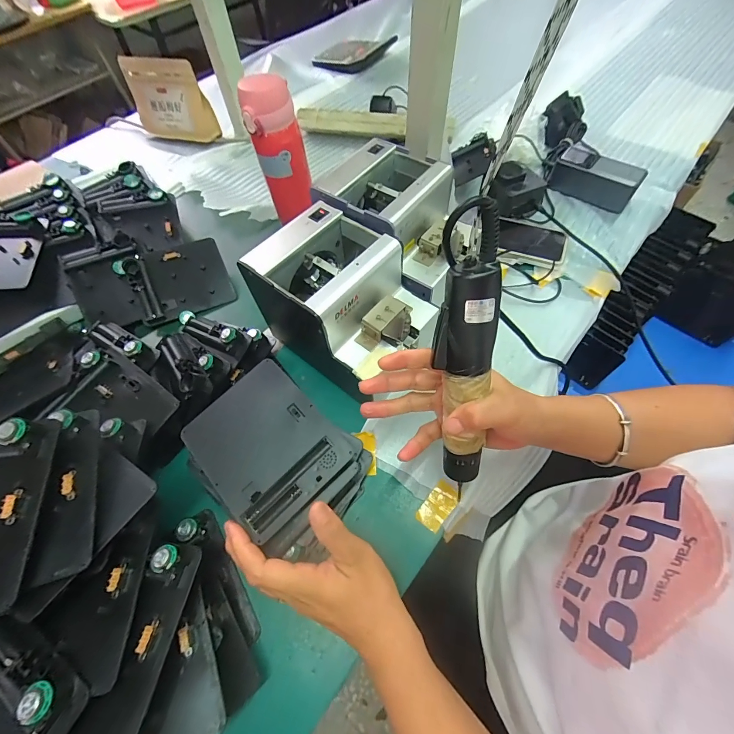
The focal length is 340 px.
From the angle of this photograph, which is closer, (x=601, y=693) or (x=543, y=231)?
(x=601, y=693)

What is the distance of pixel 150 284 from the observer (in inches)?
19.73

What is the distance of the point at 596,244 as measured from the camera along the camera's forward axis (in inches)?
20.68

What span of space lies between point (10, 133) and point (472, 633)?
7.328 ft

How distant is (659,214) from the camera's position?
21.37 inches

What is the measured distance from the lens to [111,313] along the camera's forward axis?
0.497 m

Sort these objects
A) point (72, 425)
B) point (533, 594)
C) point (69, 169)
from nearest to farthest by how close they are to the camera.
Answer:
point (72, 425)
point (533, 594)
point (69, 169)

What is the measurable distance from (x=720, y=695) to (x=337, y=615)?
21.4 cm

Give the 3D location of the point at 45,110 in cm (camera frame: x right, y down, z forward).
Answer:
(-129.9, -103.9, 138.8)

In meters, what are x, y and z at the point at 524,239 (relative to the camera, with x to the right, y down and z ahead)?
(0.248, -0.201, 0.541)

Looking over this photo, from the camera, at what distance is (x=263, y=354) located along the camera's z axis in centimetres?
44.7

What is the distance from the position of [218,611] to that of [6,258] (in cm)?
56.1

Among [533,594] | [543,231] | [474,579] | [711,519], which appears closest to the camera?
[711,519]

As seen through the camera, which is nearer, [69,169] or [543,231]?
[543,231]

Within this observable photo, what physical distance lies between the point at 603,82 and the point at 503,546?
0.910 m

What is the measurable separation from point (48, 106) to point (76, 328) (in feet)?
5.311

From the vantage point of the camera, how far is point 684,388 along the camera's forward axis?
33.5 centimetres

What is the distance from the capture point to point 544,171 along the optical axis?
61.4 cm

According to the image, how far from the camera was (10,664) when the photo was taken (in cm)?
23.6

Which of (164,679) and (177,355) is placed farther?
(177,355)

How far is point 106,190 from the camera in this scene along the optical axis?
22.16 inches

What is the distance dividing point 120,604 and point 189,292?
397 millimetres

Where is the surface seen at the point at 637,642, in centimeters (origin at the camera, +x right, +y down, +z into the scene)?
(14.7, 14.9, 18.6)
